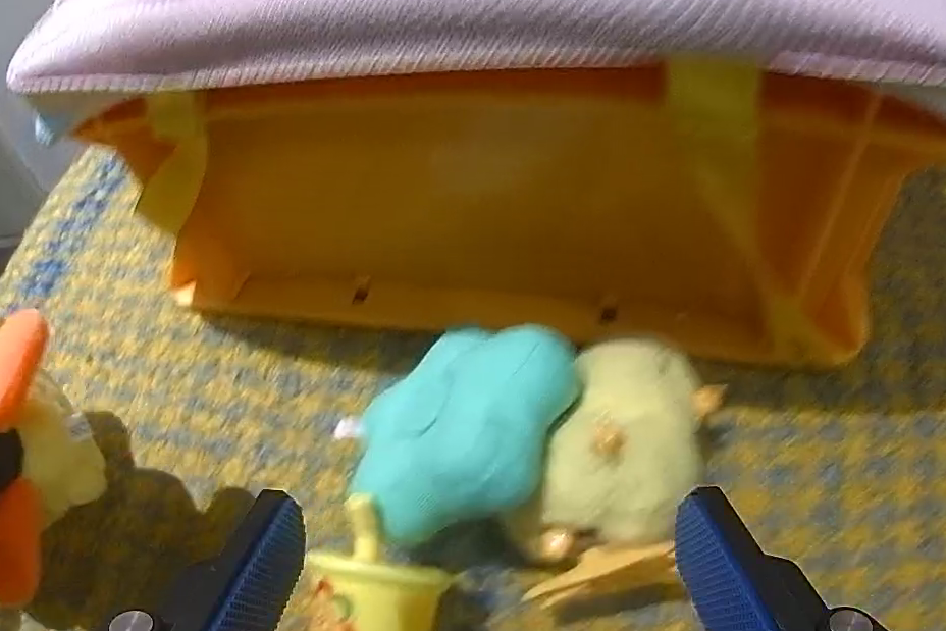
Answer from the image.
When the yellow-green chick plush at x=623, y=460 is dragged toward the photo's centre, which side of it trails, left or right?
right

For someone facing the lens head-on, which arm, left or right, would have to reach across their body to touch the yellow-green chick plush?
right

